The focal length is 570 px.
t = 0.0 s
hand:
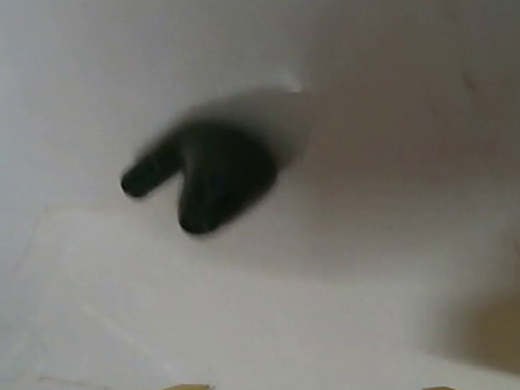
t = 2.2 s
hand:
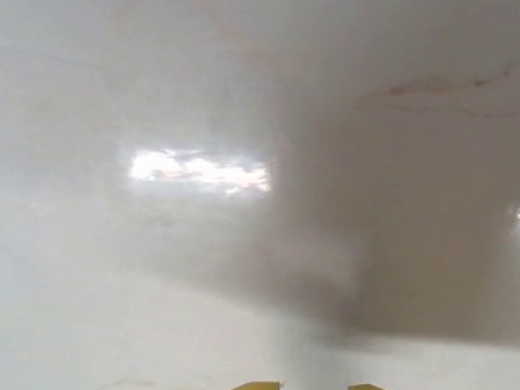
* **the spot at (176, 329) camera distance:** 116 mm
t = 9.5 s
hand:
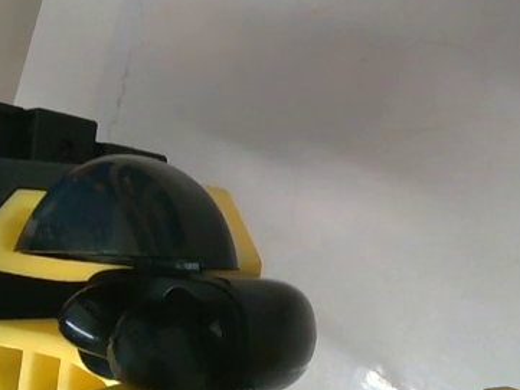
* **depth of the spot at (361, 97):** 301 mm
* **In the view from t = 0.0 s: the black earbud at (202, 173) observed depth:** 83 mm
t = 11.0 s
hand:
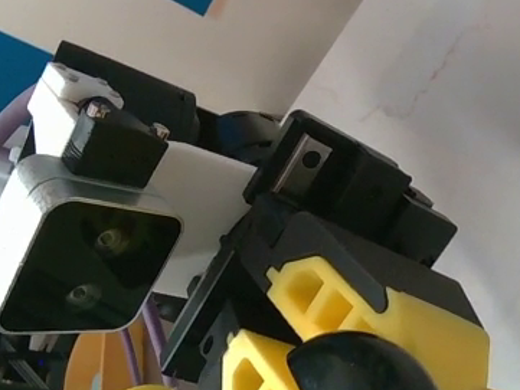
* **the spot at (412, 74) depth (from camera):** 489 mm
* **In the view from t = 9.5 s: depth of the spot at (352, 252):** 294 mm
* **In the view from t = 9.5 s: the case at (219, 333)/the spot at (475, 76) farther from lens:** the spot at (475, 76)
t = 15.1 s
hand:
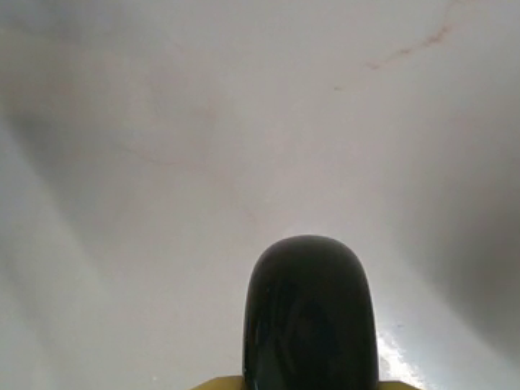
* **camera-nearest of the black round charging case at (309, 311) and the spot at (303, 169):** the black round charging case at (309, 311)
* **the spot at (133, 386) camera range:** 223 mm
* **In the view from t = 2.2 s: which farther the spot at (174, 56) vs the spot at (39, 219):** the spot at (39, 219)
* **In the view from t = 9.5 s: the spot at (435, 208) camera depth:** 264 mm
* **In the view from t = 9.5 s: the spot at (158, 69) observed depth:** 436 mm
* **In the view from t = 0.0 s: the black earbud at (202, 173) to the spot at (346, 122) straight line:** 22 mm
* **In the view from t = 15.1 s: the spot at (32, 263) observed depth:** 280 mm
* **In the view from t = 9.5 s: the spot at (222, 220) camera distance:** 90 mm
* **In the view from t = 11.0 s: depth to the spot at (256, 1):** 673 mm
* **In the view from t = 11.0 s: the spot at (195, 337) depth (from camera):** 185 mm
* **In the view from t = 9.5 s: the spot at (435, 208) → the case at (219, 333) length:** 200 mm
